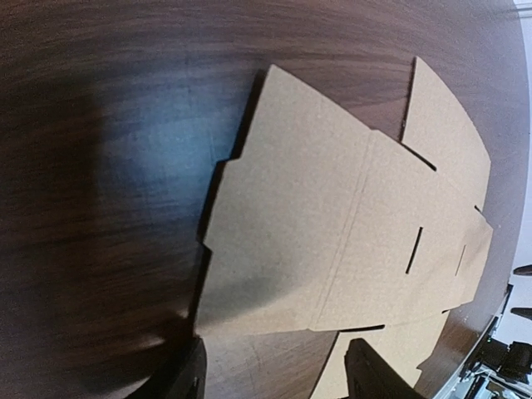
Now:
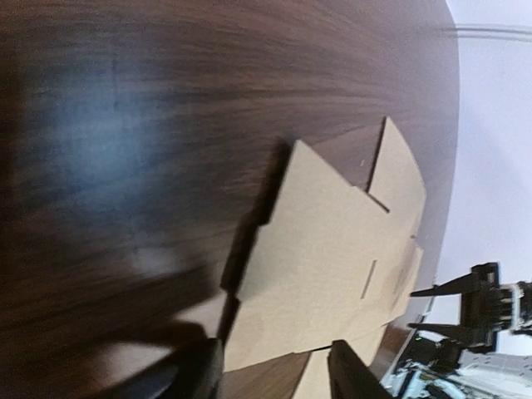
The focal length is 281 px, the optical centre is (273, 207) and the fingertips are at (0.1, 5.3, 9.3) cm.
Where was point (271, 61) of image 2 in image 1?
[319, 29]
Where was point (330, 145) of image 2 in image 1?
[373, 109]
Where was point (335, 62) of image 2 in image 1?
[383, 32]
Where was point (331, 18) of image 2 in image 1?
out of view
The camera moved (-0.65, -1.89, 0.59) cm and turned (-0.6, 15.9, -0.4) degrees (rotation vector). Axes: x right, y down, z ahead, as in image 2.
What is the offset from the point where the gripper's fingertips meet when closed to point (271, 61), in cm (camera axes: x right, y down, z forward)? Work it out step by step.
Match in image 1: (319, 29)
Lens distortion: too large to triangulate
Estimated depth ≈ 8.3 cm
Right of the camera ≈ -0.1 cm
Down from the camera ≈ -4.8 cm
Offset = (right, down, depth) − fingertips = (-0.1, -4.8, 8.3) − (0.1, 5.3, 9.3) = (-0.2, -10.1, -1.0) cm
Would the fingertips close on that exact spot? no
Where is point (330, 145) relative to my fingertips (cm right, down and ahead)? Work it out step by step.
Match in image 1: (373, 109)
Lens distortion: too large to triangulate
Estimated depth ≈ 12.2 cm
Right of the camera ≈ 2.6 cm
Down from the camera ≈ -2.8 cm
Offset = (right, down, depth) − fingertips = (2.6, -2.8, 12.2) − (0.1, 5.3, 9.3) = (2.5, -8.1, 2.9) cm
Would the fingertips close on that exact spot? no
